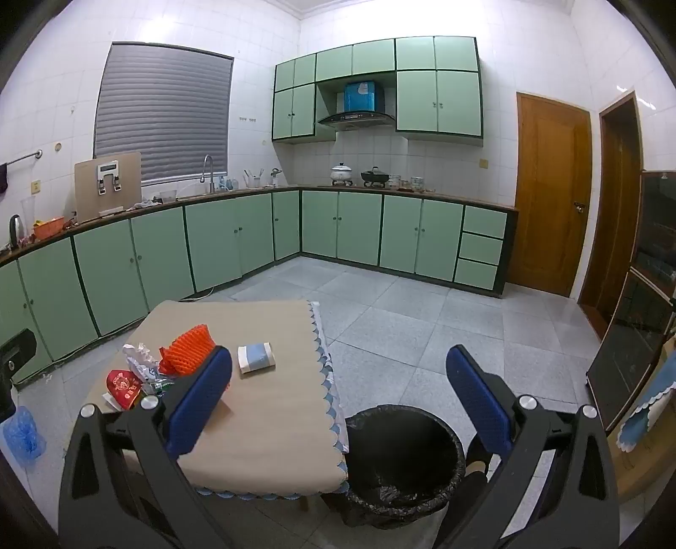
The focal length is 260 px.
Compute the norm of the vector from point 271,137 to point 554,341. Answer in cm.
339.4 centimetres
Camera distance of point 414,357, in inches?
50.7 inches
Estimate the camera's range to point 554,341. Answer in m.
1.295 metres
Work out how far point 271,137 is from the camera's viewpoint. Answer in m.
2.663 metres
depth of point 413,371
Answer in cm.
118.5 centimetres
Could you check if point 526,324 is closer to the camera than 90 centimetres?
no
